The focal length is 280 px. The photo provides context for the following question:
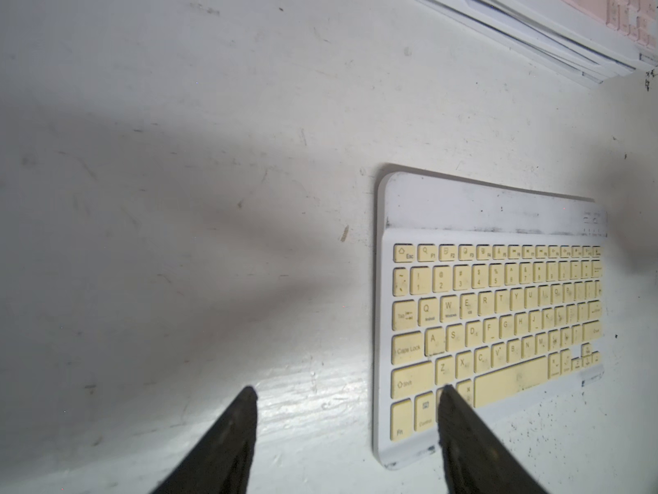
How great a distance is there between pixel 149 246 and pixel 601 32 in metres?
0.298

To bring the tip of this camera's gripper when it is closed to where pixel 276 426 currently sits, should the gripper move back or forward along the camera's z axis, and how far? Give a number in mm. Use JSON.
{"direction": "forward", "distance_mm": 34}

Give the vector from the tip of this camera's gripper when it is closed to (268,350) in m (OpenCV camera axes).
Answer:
(-0.033, -0.005, 0.032)

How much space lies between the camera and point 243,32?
4.72 inches

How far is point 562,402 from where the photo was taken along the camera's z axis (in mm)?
223

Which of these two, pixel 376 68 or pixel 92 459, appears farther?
pixel 376 68

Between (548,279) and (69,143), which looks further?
(548,279)

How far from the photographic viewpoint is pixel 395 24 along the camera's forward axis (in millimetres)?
150

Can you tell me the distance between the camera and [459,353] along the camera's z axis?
0.564 ft

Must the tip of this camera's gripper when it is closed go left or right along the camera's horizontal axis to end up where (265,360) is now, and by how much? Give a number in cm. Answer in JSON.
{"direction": "left", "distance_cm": 3.4}

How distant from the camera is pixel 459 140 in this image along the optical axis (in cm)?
17.0

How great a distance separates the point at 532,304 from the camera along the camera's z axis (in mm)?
199

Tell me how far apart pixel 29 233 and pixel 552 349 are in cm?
31.0

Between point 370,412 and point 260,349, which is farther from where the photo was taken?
point 370,412

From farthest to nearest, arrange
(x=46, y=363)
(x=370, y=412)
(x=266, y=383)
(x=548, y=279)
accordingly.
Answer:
(x=548, y=279)
(x=370, y=412)
(x=266, y=383)
(x=46, y=363)

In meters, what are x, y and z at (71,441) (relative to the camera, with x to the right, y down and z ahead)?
(-0.088, 0.063, 0.102)

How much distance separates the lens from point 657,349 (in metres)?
0.300

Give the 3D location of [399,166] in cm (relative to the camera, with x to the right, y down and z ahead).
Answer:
(4.0, -4.2, 15.3)

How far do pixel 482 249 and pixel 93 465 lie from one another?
0.212 meters

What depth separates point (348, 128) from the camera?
14.0cm

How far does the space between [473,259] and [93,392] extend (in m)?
0.195

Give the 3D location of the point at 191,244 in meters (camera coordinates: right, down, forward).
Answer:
(-0.054, -0.001, 0.114)

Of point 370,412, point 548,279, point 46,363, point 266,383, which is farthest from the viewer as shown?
point 548,279

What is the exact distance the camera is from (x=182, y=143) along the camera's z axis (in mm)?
112

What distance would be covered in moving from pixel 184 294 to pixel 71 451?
0.059 m

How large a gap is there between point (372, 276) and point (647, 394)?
0.389 m

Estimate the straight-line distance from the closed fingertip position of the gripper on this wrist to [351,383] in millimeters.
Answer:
51
